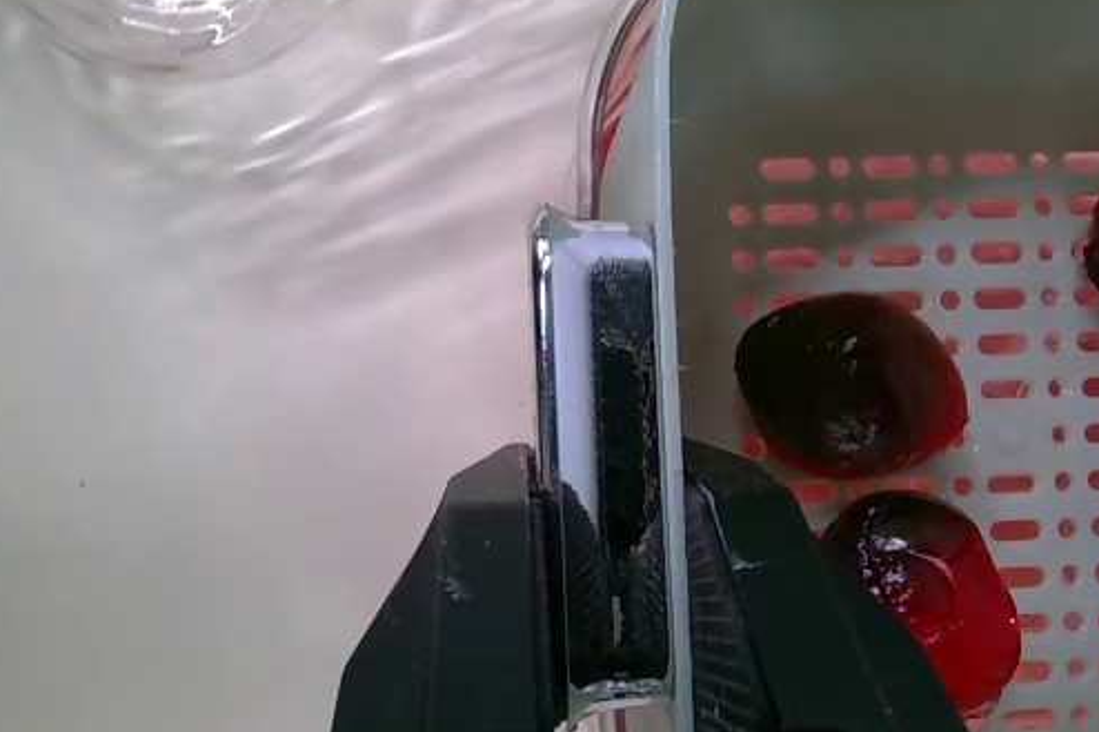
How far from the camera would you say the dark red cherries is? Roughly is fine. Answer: Depth: 133 mm.
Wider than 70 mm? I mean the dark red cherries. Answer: no
